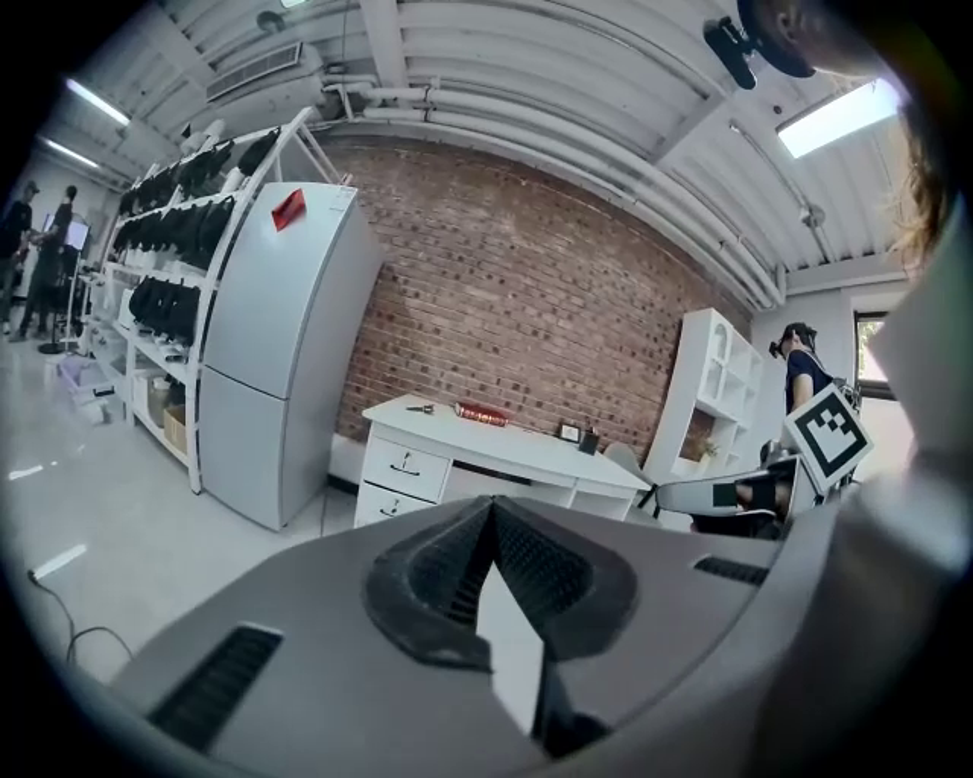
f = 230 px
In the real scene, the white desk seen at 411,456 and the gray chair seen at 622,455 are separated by 53.7 in, point to point.
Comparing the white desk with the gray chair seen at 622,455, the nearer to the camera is the white desk.
